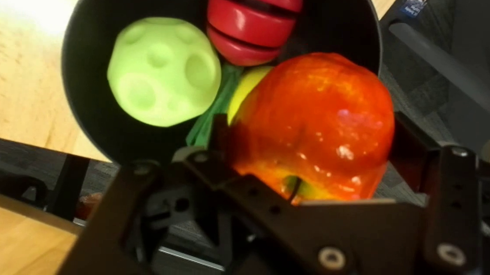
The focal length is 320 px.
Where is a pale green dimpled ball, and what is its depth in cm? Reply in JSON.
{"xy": [165, 64], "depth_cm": 19.3}
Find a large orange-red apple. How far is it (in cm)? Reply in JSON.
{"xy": [310, 131], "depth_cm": 12.7}
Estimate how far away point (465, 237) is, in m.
0.072
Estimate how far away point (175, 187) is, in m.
0.103
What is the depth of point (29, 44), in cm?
23.1
